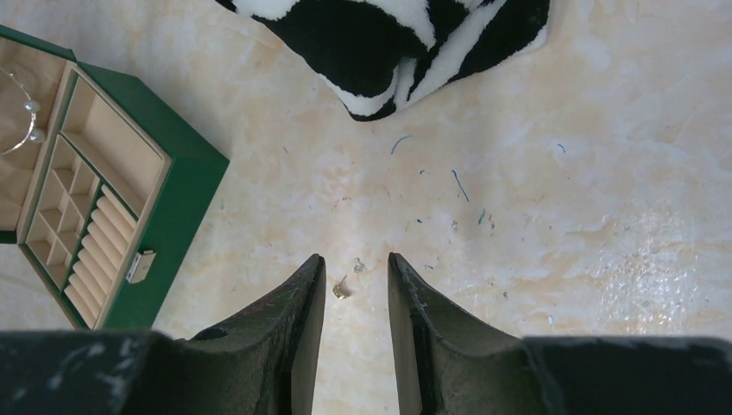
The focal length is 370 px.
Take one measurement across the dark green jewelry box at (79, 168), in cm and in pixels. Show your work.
Actual size ≈ 23.4 cm
Opposite edges: (34, 267), (123, 74)
Apparent size = √((123 - 34)² + (267 - 74)²) = 213 px
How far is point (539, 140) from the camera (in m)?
0.234
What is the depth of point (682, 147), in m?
0.202
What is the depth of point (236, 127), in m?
0.346
